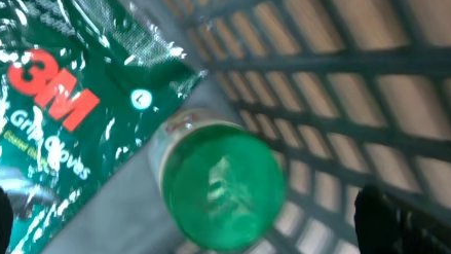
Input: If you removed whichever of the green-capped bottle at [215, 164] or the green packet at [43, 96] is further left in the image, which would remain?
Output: the green-capped bottle
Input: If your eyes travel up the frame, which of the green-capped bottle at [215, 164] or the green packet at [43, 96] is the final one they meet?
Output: the green packet
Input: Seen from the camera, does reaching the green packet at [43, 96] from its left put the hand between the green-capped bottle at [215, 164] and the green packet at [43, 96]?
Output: no
